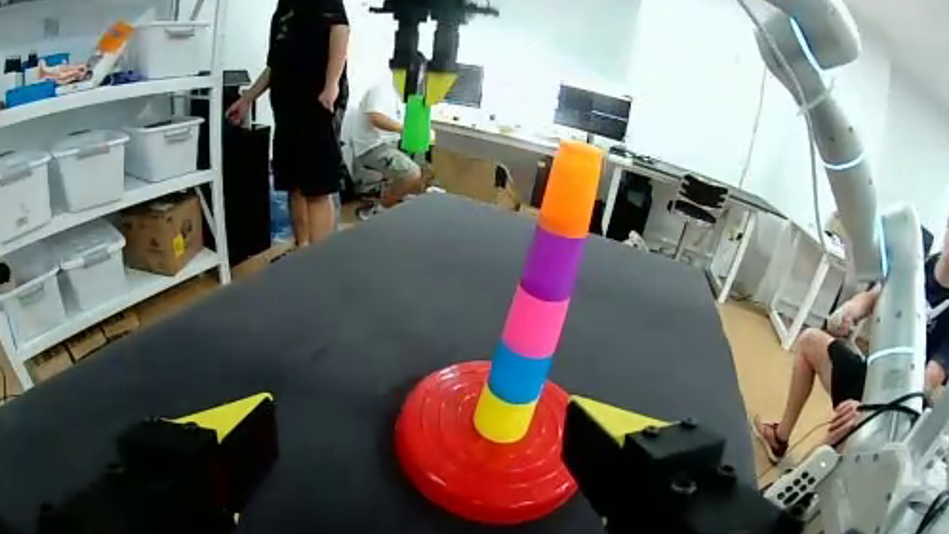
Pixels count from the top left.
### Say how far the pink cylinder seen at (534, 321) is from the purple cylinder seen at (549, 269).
0.037 meters

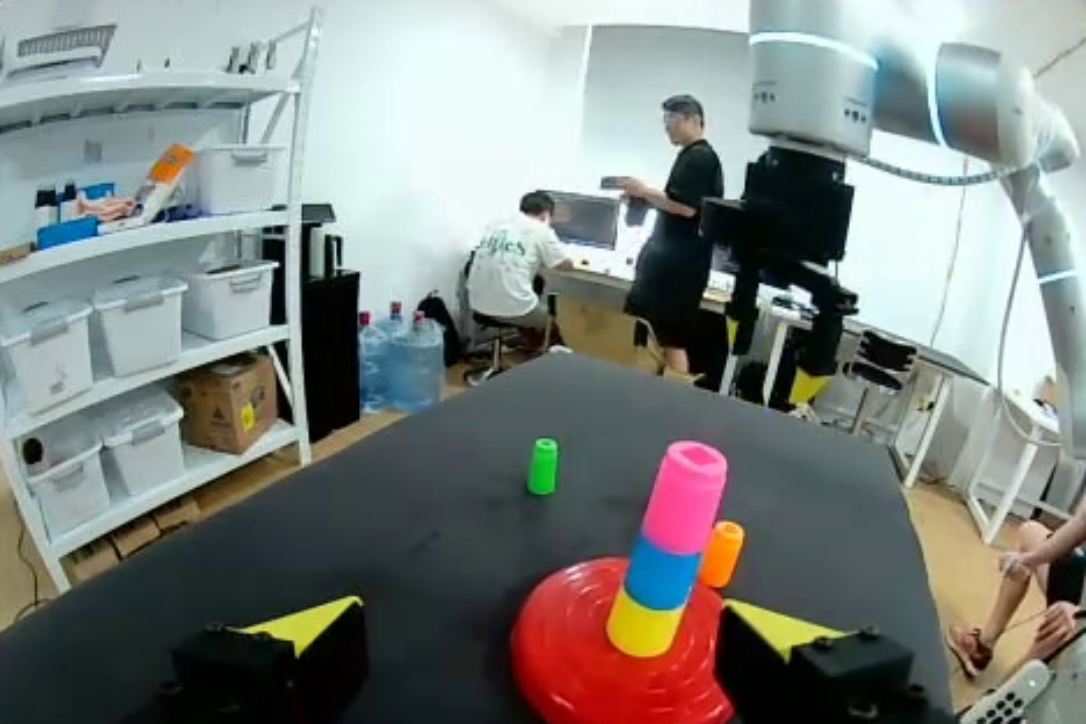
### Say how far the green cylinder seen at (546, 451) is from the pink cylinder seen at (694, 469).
0.261 meters

